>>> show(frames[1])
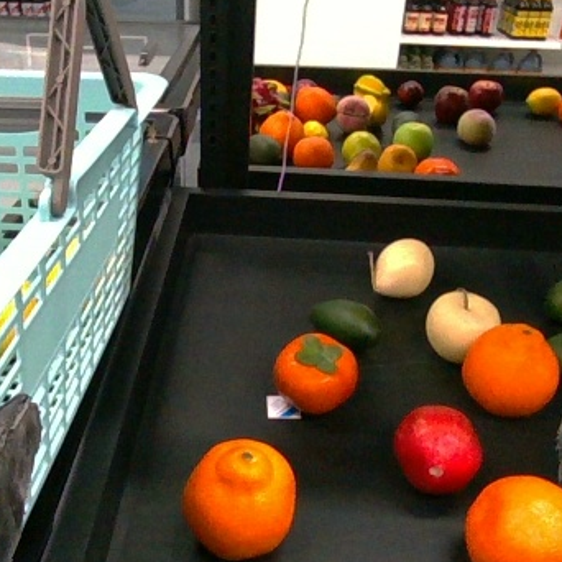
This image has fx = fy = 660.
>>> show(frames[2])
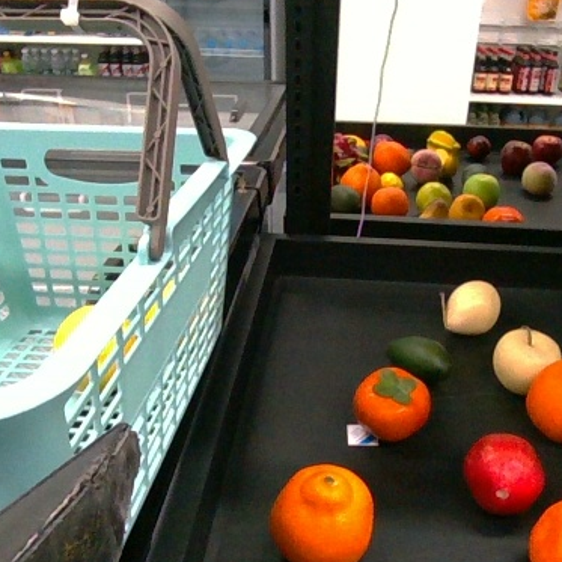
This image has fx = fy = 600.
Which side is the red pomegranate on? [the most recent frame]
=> right
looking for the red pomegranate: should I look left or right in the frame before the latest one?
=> right
